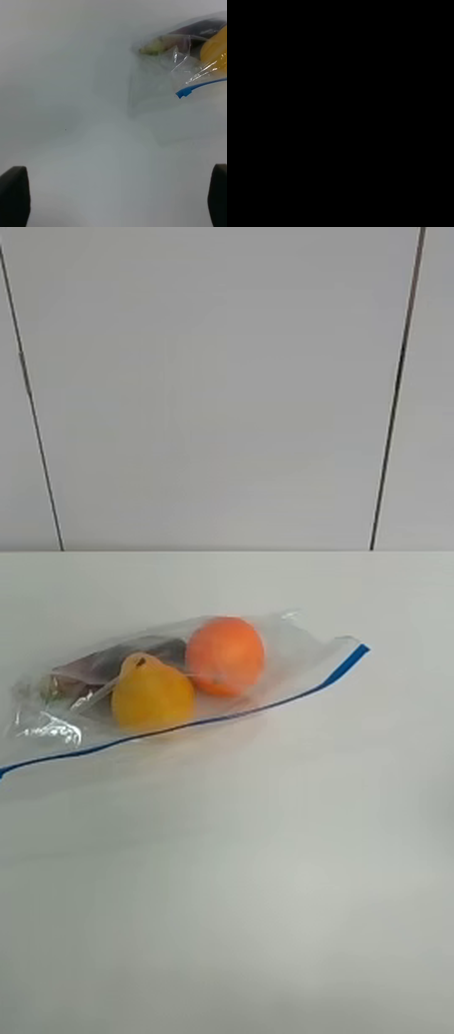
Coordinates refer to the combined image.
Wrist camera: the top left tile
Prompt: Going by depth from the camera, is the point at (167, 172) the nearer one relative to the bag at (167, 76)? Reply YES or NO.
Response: YES

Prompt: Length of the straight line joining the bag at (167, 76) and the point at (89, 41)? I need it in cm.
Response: 14.6 cm

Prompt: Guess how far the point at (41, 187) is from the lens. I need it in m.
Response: 0.325 m

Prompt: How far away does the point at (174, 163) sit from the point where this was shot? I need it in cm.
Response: 35.3 cm

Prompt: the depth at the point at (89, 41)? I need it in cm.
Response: 48.9 cm

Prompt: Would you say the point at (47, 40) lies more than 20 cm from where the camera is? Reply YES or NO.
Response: YES

